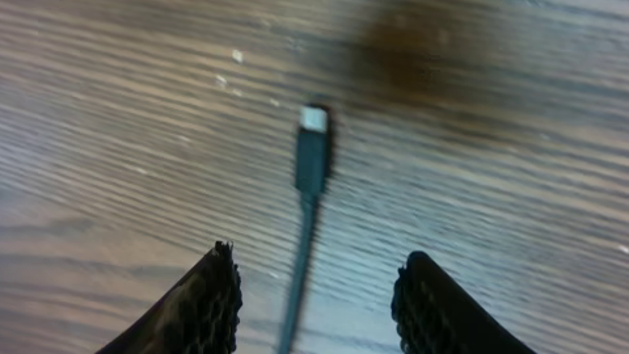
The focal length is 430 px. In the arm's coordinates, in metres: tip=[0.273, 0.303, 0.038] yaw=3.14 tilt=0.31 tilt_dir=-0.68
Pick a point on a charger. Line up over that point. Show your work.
Charger: at (307, 207)
Spot straight below the gripper: (363, 191)
Gap right in the picture ≈ -0.018 m
Gap up in the picture ≈ -0.007 m
Picture right, in the arm's axes = (cos(yaw), sin(yaw)) = (cos(3.14), sin(3.14)) = (-1.000, 0.002)
Picture up, in the arm's axes = (-sin(yaw), cos(yaw)) = (-0.002, -1.000)
Move = gap right * picture right + gap up * picture up = -0.018 * (-1.000, 0.002) + (-0.007) * (-0.002, -1.000) = (0.018, 0.007) m
Goal = tip + move = (0.273, 0.303) + (0.018, 0.007) = (0.291, 0.310) m
Length of the move = sqrt(0.018^2 + 0.007^2) = 0.019 m
Lined up before the move (within 0.02 m)? 0.019 < 0.02, so yes
